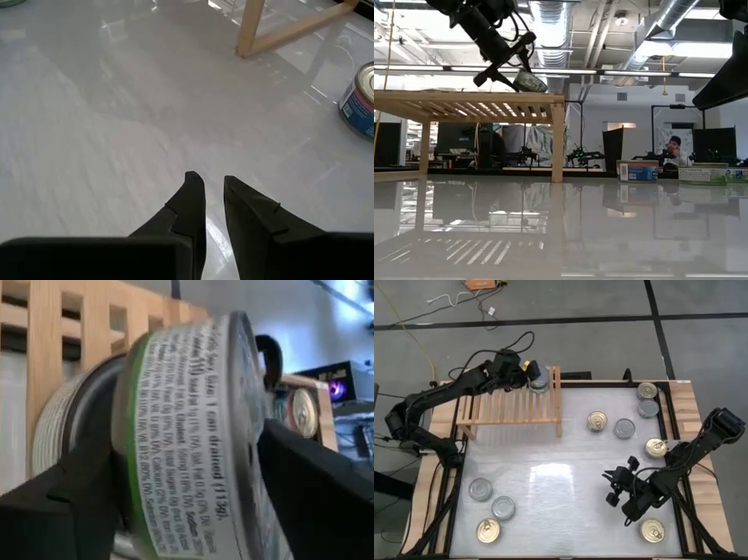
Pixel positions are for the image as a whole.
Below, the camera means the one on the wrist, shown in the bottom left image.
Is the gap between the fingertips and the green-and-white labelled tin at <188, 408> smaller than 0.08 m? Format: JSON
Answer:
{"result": true}
